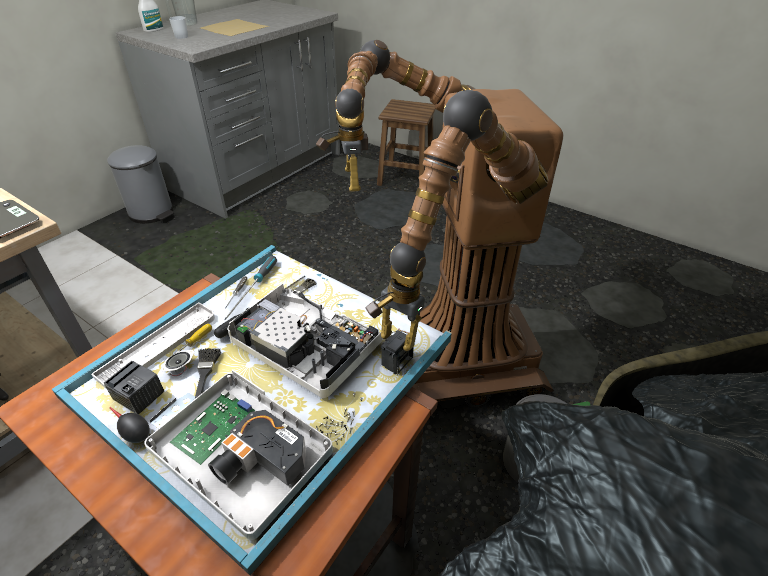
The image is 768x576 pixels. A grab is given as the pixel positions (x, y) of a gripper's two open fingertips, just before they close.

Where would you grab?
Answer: [[161, 375], [198, 355]]

